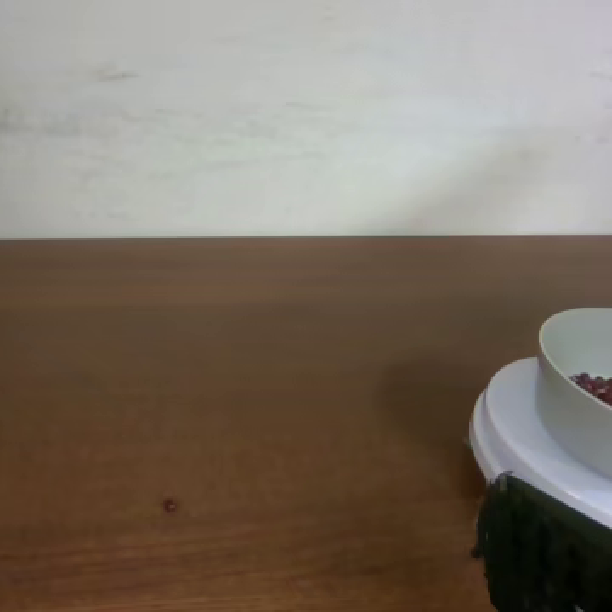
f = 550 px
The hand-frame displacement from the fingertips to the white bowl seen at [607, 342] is 23.2 cm to the right, 9.6 cm down and 22.3 cm forward.
